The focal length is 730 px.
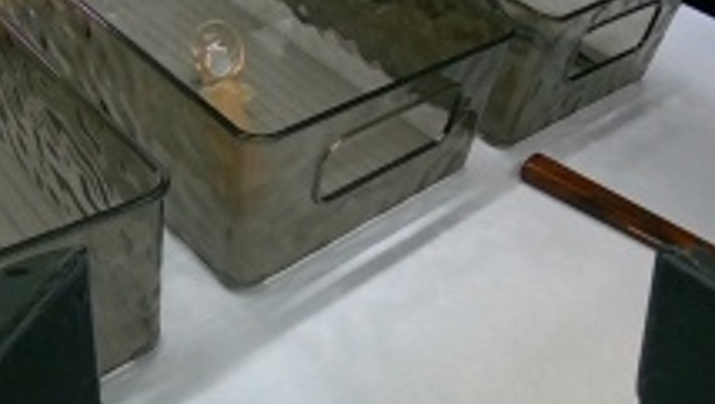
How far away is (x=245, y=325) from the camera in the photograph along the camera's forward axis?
27.3cm

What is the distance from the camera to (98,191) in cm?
25.3

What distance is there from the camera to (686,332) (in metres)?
0.09

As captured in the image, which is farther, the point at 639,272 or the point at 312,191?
the point at 639,272

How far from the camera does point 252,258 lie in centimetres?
27.3

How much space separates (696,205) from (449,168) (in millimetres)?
133

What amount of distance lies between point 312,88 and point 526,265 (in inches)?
6.05

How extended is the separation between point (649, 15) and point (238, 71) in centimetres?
23.0

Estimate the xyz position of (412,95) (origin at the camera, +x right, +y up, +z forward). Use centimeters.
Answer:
(2.1, 4.1, 28.8)

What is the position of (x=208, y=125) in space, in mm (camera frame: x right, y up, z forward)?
(-51, 26, 244)

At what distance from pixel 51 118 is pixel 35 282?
0.648ft

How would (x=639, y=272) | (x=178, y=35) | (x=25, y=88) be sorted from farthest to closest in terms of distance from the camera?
(x=178, y=35), (x=639, y=272), (x=25, y=88)

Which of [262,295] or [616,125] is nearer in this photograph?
[262,295]

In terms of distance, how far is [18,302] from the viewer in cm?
7.8

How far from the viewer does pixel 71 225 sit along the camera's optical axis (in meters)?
0.19

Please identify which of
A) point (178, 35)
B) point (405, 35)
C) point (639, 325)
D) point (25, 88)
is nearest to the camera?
point (25, 88)

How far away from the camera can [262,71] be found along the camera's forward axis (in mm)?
405

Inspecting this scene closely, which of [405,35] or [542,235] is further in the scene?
[405,35]

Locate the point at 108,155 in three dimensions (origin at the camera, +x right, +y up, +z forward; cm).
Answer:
(-8.2, 1.5, 23.4)

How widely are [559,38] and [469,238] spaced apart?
0.10 metres

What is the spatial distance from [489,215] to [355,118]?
0.11 m

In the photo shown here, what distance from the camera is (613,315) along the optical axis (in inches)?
12.27

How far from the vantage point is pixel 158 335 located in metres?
0.25
